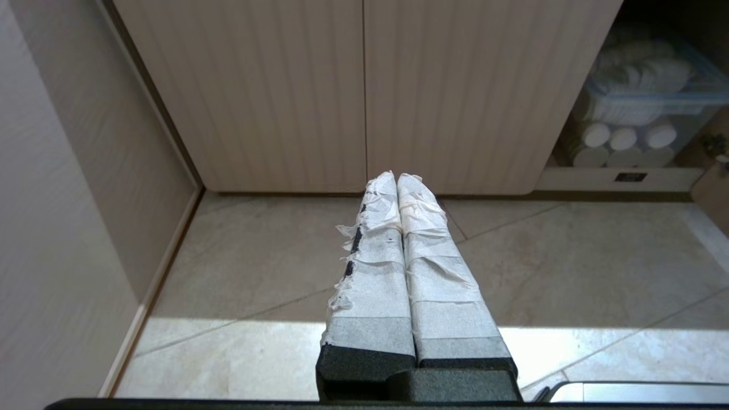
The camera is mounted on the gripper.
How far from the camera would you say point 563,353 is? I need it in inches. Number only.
29

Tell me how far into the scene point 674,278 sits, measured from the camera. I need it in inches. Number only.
33

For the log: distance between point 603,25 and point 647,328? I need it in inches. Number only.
23

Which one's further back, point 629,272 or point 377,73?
point 629,272

